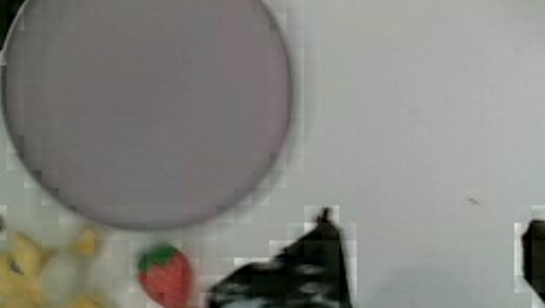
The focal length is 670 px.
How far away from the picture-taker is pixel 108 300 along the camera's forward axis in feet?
1.721

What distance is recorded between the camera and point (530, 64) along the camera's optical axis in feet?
1.629

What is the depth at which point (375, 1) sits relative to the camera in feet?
1.631

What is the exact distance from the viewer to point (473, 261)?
497 mm

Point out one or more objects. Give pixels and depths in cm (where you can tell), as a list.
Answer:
- strawberry [167, 274]: 51.5 cm
- peeled banana toy [38, 278]: 52.9 cm
- lilac plate [147, 81]

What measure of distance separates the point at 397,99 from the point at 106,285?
0.854ft

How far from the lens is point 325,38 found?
1.636 feet

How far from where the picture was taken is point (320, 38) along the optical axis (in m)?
0.499

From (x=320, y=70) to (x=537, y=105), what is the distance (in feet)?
0.541

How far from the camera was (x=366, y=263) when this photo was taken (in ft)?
1.639

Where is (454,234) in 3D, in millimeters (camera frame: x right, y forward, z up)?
(135, 498, -60)

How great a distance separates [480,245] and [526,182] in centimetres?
5.9

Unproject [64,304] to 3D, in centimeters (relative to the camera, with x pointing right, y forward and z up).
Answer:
(-15.8, 52.8, -11.4)

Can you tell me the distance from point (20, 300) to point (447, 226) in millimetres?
328

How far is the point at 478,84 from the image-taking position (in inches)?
19.59
